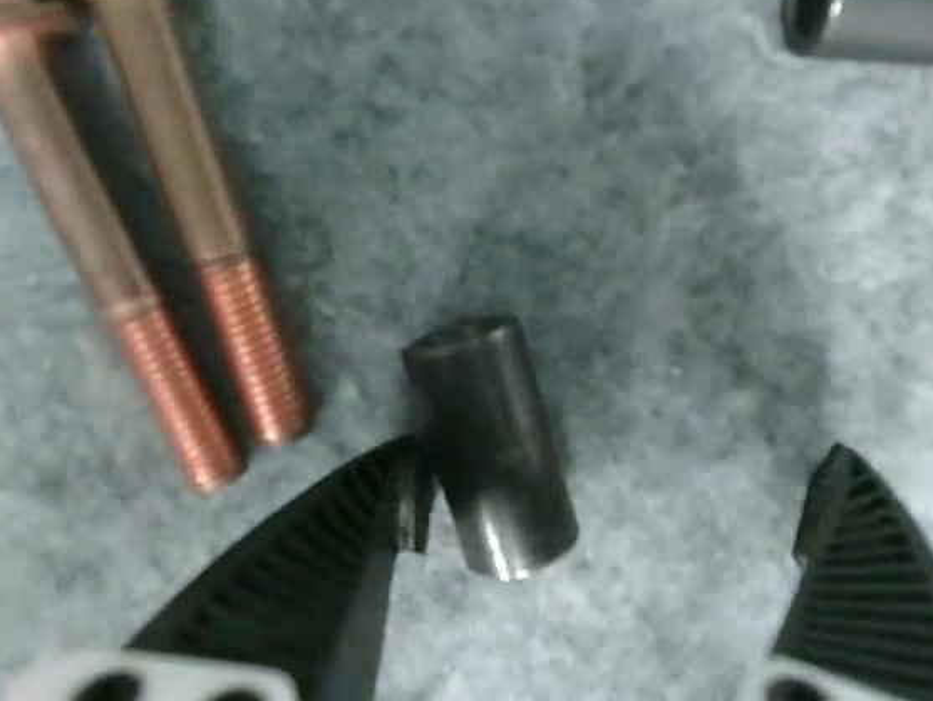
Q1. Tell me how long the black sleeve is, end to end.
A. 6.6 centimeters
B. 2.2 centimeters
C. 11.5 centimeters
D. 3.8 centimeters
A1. D.

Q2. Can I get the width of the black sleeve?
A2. 1.9 centimeters.

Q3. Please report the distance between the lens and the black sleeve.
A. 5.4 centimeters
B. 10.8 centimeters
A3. B.

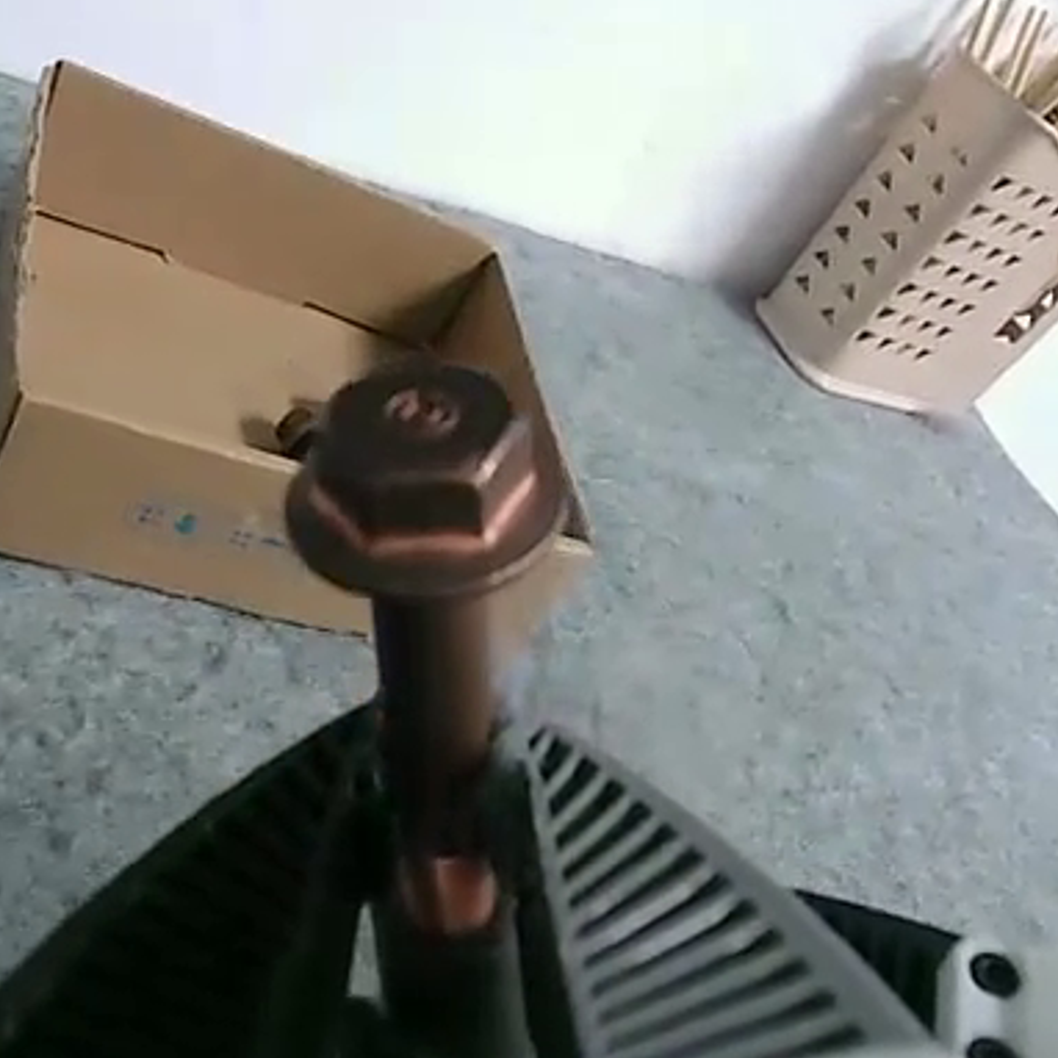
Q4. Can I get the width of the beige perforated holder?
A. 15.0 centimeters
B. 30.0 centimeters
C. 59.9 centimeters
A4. A.

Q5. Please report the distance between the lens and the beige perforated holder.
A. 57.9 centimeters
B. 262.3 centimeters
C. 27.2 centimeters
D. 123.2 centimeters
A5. A.

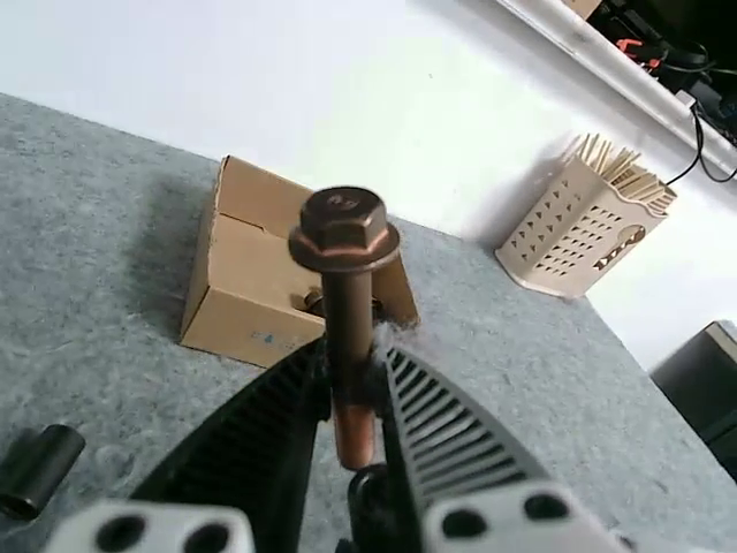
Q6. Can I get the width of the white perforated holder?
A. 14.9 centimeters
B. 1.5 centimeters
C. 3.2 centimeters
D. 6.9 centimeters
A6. A.

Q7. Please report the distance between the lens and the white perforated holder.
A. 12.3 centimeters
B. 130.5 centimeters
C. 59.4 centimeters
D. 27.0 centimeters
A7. C.

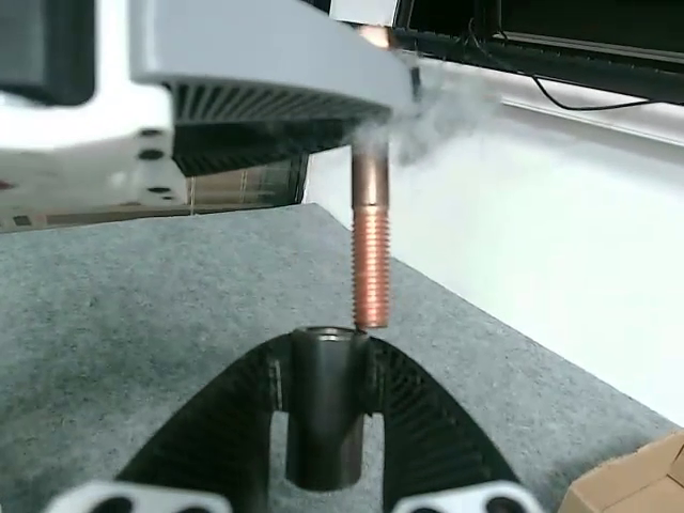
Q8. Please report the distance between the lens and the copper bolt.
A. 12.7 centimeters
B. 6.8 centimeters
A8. A.

